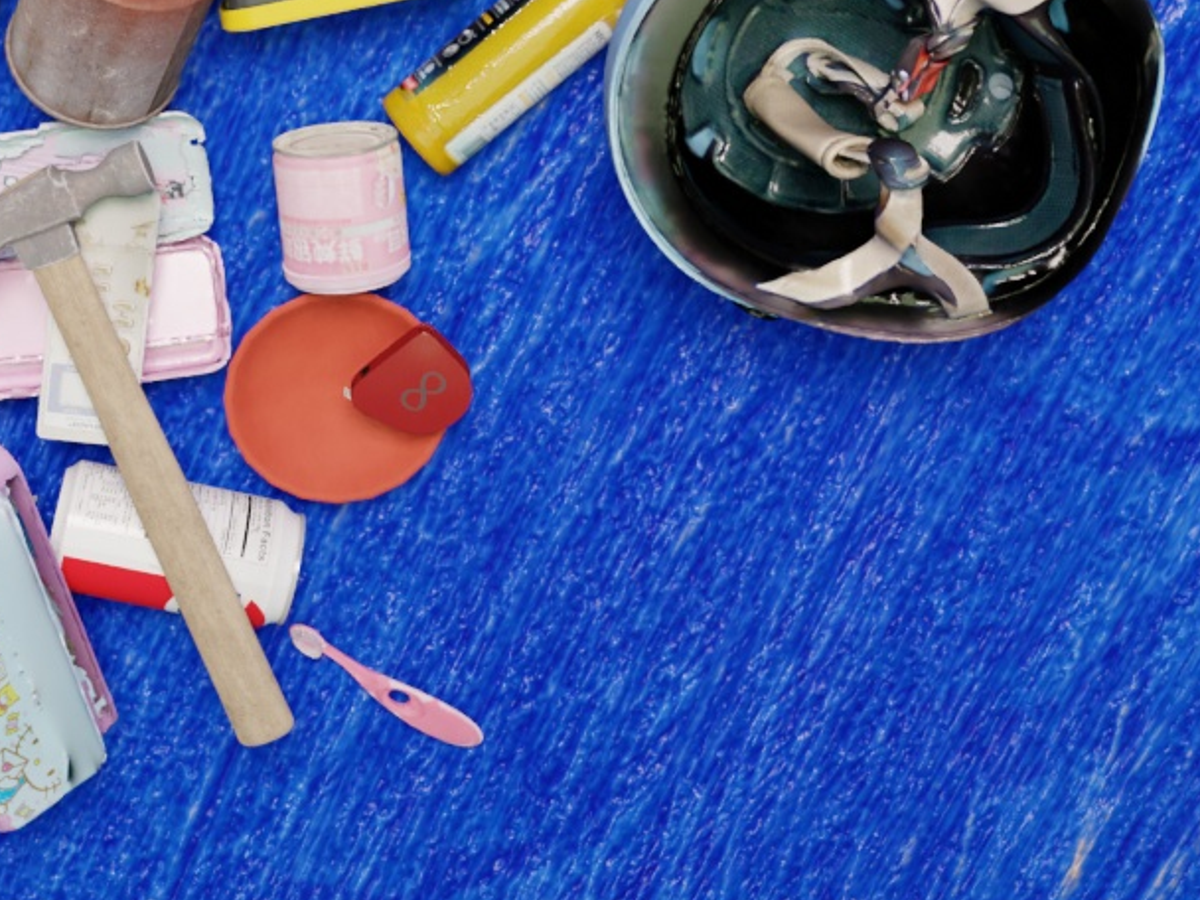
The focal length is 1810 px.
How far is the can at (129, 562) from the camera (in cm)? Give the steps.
Edge pixels: (53, 519), (300, 570)
Physical size: about 13.7 cm
Size in pixels = sqrt((300 - 53)^2 + (570 - 519)^2) = 252 px
Distance from the camera = focal length * physical size / size in pixels = 1810 * 13.7 / 252 = 98.4 cm
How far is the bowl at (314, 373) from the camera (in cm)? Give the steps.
Edge pixels: (229, 434), (440, 434)
Physical size: about 11.4 cm
Size in pixels = 440 - 229 = 211 px
Distance from the camera = focal length * physical size / size in pixels = 1810 * 11.4 / 211 = 97.8 cm
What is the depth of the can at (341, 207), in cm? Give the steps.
Edge pixels: (341, 121), (341, 294)
Physical size: about 9.0 cm
Size in pixels = 294 - 121 = 173 px
Distance from the camera = focal length * physical size / size in pixels = 1810 * 9.0 / 173 = 94.2 cm
